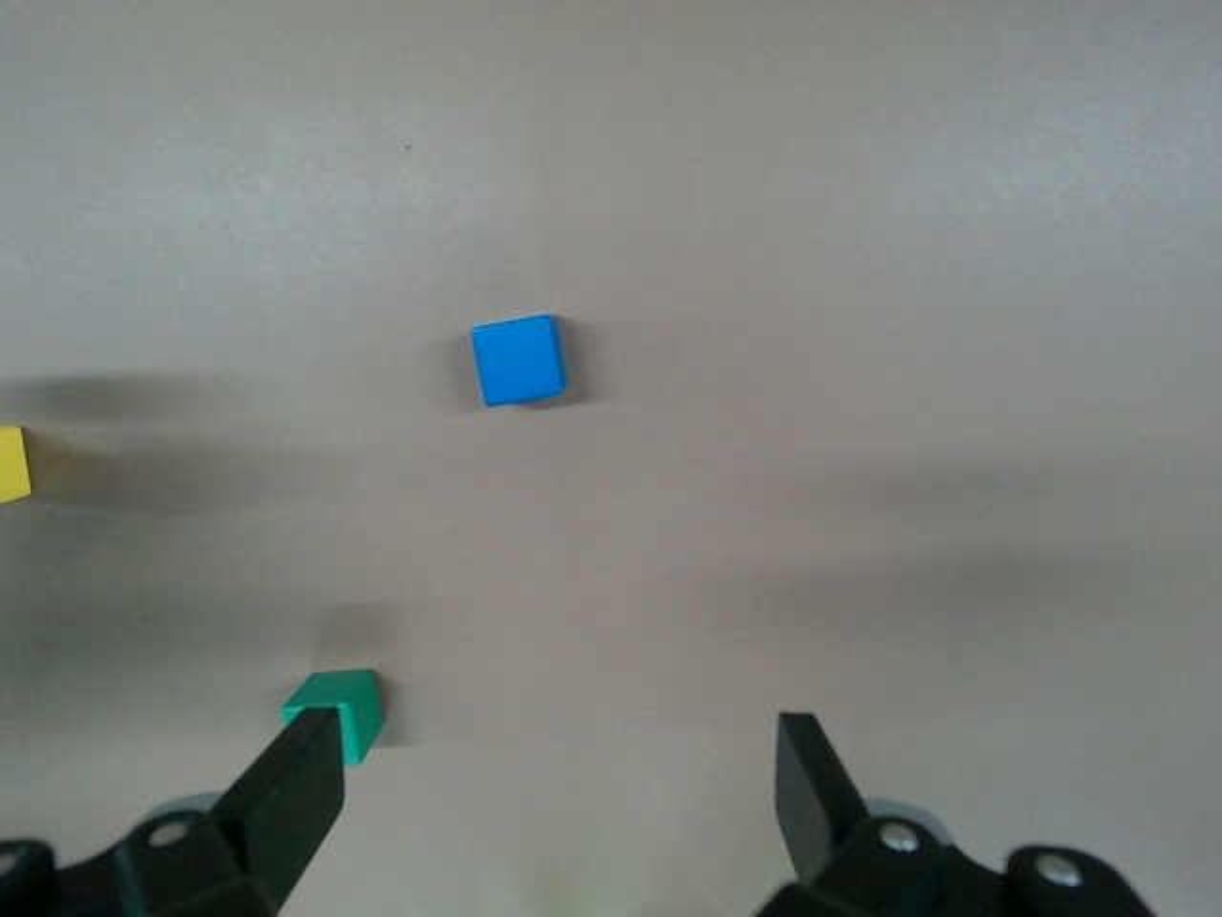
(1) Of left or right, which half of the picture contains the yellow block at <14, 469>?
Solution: left
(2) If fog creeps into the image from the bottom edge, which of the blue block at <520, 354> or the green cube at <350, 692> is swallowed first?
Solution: the green cube
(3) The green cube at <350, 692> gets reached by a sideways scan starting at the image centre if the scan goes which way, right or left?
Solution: left
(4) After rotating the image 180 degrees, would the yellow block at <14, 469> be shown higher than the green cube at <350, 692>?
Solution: no
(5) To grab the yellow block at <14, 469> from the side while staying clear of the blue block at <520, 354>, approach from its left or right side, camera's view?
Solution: left
